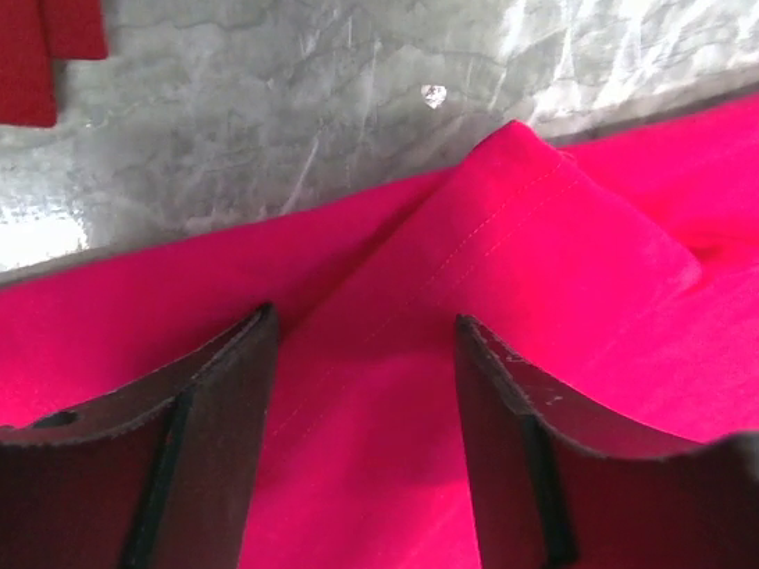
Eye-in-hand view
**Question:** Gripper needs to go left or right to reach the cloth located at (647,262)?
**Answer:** right

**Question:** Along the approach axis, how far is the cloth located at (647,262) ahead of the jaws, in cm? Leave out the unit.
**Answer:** 1.7

